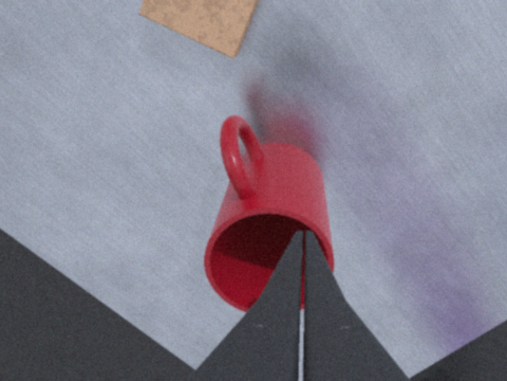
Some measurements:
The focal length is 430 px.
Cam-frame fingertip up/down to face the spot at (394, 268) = down
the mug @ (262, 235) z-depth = 31 cm
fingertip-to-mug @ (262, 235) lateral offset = left by 3 cm
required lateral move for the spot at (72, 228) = left
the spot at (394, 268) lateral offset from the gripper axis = right by 7 cm
